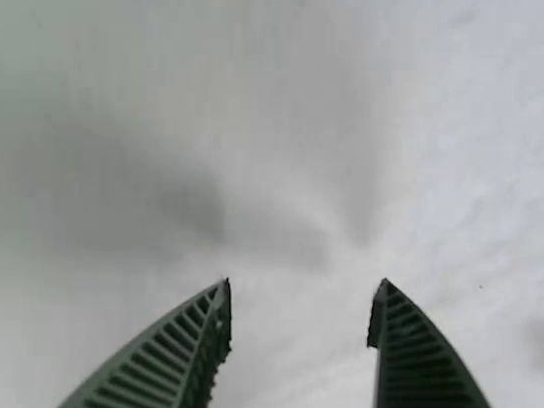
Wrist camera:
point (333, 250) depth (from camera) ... 13.8 centimeters
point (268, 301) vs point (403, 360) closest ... point (403, 360)
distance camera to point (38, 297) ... 13.7 centimeters
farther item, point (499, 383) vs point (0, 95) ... point (499, 383)
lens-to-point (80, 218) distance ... 12.9 centimeters
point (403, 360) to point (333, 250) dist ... 4.7 centimeters
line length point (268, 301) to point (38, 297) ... 7.2 centimeters
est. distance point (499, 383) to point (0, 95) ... 18.0 centimeters
